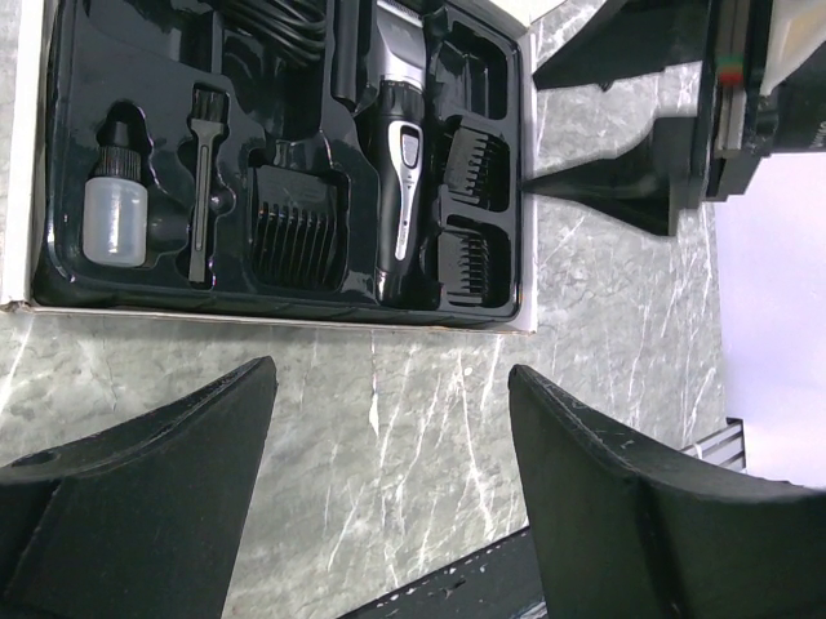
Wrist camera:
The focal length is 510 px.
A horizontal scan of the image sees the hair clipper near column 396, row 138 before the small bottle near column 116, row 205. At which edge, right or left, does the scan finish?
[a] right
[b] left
[b] left
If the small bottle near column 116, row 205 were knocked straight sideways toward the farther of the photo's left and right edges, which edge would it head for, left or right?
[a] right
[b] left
[a] right
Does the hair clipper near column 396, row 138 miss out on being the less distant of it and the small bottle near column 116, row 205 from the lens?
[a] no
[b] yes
[b] yes
